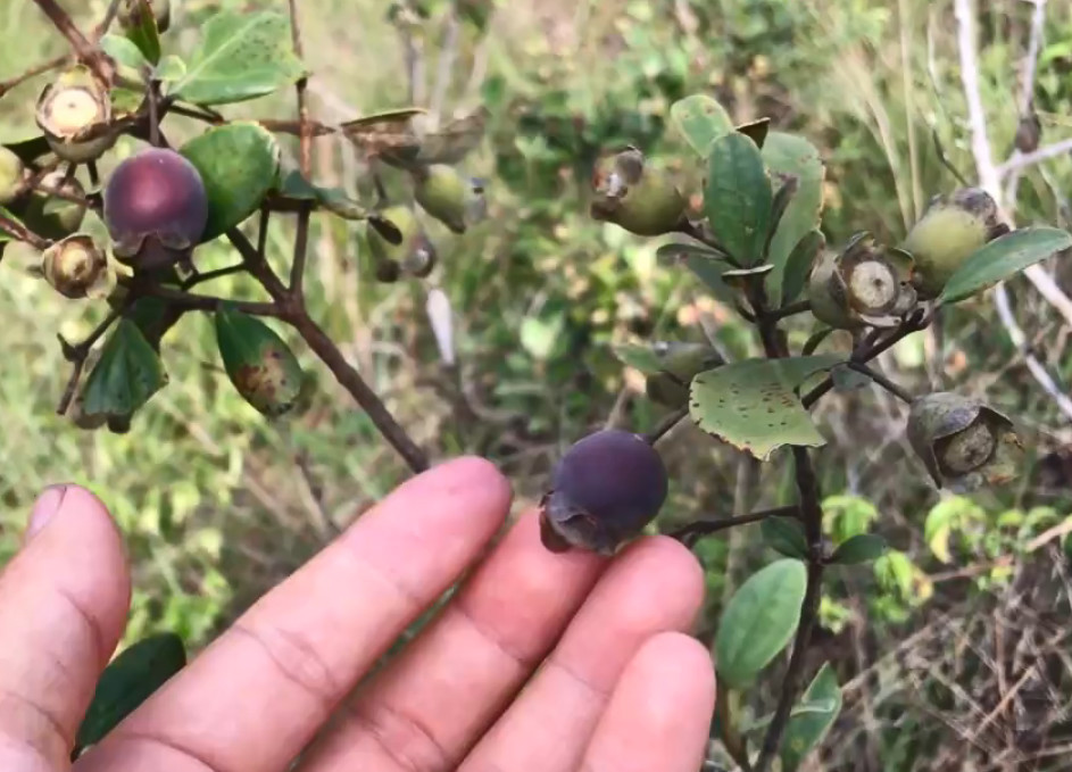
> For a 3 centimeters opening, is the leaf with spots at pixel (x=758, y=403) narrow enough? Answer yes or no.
yes
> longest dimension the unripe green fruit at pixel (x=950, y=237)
approx. 1.7 centimeters
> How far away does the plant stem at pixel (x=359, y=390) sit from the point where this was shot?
approx. 33.2 centimeters
